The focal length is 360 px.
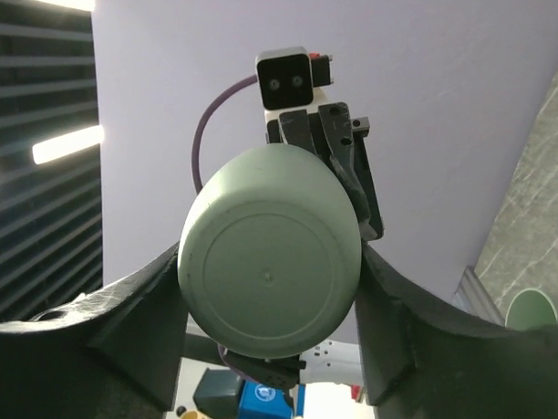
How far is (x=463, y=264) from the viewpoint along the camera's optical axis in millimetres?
775

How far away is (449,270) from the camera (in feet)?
2.58

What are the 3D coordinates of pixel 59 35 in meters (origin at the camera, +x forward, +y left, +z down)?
(2.557, 1.573, -1.249)

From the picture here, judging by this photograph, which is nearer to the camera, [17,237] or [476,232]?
[476,232]

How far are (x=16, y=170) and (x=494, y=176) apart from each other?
9.862ft

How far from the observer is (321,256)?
0.337 ft

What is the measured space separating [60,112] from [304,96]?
3.10m

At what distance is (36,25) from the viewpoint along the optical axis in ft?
8.06

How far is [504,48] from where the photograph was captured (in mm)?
608

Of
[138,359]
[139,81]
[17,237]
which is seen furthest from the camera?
[17,237]

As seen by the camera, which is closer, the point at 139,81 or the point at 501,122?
the point at 501,122

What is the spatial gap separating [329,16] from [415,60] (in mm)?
175

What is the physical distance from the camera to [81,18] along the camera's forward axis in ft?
8.72

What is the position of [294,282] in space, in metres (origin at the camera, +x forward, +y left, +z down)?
(0.106, -0.004, 0.022)

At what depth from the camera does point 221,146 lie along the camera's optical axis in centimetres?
75.9

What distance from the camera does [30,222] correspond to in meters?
2.77

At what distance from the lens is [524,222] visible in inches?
24.03

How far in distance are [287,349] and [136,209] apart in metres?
0.81

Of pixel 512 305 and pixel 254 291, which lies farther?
pixel 512 305

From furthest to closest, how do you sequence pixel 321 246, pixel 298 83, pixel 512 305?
pixel 512 305, pixel 298 83, pixel 321 246

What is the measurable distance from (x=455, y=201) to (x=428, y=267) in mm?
162

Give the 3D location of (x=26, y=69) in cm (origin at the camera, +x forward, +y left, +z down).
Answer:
(246.0, 173.3, -96.0)

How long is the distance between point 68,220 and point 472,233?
3.17 m
